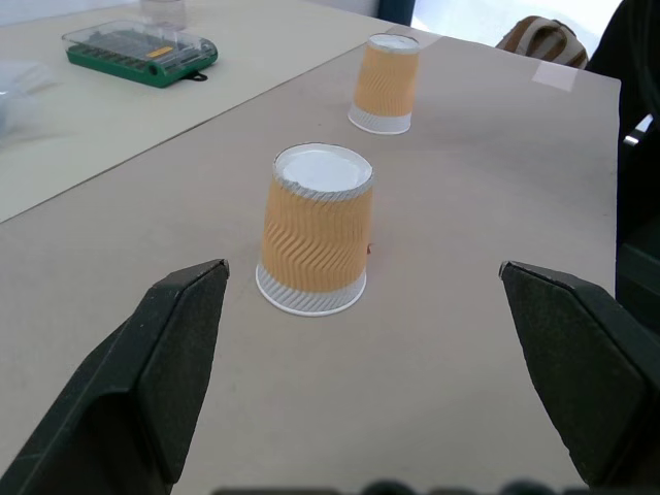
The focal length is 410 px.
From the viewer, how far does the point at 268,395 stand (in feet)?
0.656

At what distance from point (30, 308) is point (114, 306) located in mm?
45

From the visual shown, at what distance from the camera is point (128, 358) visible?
62 millimetres

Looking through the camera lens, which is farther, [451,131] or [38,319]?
[451,131]

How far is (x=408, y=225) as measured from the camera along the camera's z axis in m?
0.313

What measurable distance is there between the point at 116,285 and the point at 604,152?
495 mm

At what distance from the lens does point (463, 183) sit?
36.6cm

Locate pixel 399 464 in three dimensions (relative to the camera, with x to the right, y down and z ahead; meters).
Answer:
(0.031, 0.096, 0.180)

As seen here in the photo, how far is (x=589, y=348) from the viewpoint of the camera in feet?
0.229

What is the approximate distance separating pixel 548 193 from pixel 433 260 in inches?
6.35

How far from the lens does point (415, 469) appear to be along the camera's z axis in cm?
17.8

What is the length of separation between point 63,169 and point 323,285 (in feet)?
0.803

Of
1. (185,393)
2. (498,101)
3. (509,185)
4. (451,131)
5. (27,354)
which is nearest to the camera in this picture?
(185,393)

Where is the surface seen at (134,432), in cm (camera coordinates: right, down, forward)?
(-3.0, 2.8, 6.1)

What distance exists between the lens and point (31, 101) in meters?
0.401

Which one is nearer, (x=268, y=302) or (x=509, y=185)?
(x=268, y=302)

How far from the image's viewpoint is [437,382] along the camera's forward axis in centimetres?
21.4

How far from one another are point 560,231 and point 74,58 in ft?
1.803

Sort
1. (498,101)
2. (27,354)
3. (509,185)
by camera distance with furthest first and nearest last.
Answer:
(498,101), (509,185), (27,354)

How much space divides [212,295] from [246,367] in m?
0.130

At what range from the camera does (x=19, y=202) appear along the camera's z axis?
289mm

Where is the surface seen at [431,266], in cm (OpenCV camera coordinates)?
(7.0, 1.3, 28.1)

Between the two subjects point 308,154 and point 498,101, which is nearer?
point 308,154
